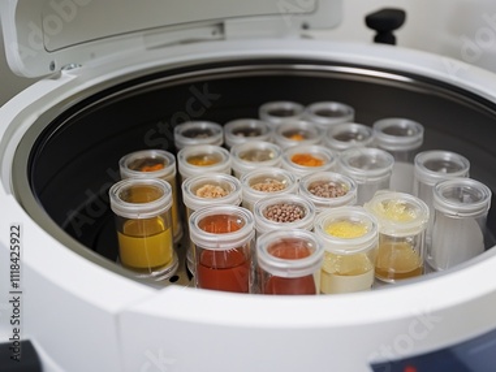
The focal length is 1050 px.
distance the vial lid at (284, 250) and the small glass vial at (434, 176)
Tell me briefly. Around 14.1 centimetres.
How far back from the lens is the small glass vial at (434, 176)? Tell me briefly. It's 67.1 centimetres away.
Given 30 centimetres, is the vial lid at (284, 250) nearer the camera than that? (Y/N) N
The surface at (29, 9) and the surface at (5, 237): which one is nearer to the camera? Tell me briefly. The surface at (5, 237) is in front.
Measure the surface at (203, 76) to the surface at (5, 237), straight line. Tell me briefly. About 24.1 centimetres, straight-line.
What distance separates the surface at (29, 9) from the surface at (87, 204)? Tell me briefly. 12.7 centimetres
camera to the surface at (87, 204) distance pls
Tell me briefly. 66.3 centimetres or so.
